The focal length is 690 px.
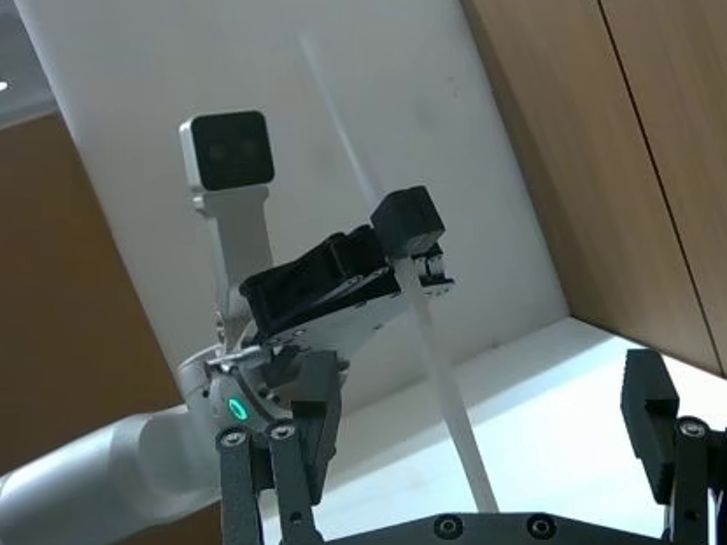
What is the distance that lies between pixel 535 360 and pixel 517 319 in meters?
0.12

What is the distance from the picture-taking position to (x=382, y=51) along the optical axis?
3.006 ft

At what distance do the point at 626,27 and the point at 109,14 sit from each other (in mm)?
615

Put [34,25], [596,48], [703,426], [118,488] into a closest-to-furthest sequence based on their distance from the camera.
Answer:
[703,426], [118,488], [596,48], [34,25]

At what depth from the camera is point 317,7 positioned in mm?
893

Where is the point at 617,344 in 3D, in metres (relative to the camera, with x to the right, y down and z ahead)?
(0.314, 0.089, 0.832)

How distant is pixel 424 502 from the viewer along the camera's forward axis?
66.5cm

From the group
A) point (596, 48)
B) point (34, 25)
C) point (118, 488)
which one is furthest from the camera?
point (34, 25)

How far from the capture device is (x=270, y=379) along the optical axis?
32.5cm

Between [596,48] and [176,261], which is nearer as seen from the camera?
[596,48]

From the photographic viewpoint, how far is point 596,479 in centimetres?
57.5

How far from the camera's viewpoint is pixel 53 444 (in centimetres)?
89.8

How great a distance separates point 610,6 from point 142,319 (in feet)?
2.17

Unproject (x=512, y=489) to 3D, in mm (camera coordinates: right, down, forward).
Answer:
(134, 194, 621)

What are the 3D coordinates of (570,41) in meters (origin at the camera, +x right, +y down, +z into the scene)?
(0.211, -0.237, 0.672)

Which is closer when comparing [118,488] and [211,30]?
[118,488]

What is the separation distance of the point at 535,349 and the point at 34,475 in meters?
0.65

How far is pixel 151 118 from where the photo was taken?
87.2 cm

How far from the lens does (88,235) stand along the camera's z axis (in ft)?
2.88

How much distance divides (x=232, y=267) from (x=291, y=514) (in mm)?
250

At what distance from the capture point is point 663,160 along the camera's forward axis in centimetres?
59.4

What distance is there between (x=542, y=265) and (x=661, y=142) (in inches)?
16.76

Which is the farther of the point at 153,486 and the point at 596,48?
the point at 596,48
